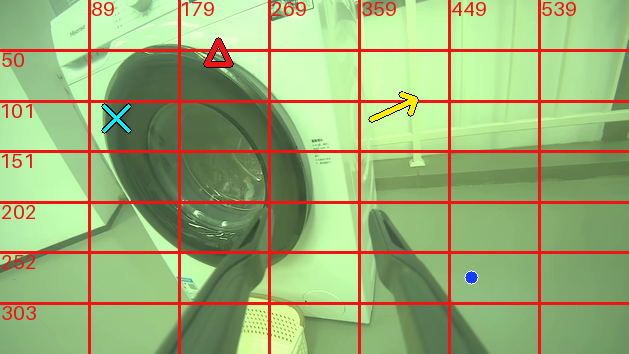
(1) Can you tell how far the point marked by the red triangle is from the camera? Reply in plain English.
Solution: From where the picture was taken, the point marked by the red triangle is about 38.3 centimetres away.
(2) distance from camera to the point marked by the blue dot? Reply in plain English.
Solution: The distance between the lens and the point marked by the blue dot is 68.0 centimetres.
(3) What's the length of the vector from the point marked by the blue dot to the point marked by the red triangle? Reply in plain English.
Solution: The Euclidean distance from the point marked by the blue dot to the point marked by the red triangle measures 81.6 centimetres.
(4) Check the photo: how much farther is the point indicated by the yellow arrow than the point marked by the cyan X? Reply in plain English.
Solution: The offset in depth of the point indicated by the yellow arrow relative to the point marked by the cyan X is 68.9 centimetres.
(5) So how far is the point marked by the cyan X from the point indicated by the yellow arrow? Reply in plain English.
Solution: Measured in 3D, the distance from the point marked by the cyan X to the point indicated by the yellow arrow is 116.8 centimetres.
